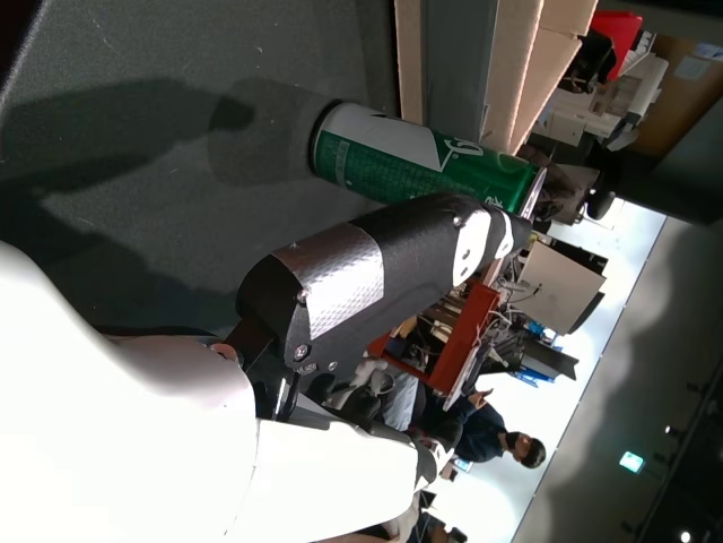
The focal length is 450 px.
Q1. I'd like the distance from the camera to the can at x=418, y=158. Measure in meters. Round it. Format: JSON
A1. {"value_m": 0.24}

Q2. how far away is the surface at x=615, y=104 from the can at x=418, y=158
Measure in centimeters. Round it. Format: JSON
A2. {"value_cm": 415}

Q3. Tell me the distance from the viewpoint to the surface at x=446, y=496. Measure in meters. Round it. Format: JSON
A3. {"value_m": 5.53}

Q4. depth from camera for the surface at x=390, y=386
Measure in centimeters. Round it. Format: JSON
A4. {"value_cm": 196}

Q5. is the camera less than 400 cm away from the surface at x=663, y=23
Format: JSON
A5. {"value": true}

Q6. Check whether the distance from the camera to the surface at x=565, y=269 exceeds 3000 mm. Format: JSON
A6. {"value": false}

